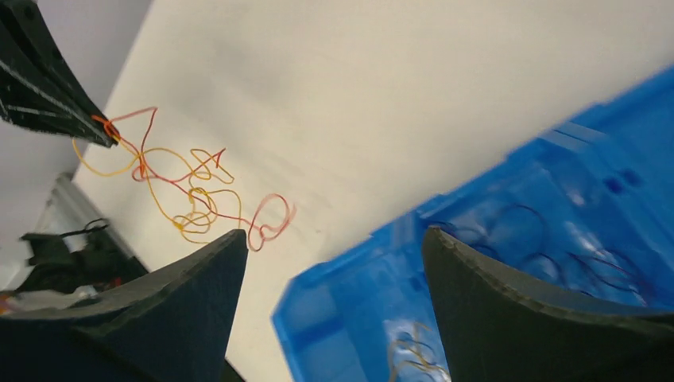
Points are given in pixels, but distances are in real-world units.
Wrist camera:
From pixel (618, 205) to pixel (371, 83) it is 30 centimetres.
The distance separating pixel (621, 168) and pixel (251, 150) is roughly 44 centimetres.
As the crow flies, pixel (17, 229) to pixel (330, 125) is 81 centimetres.
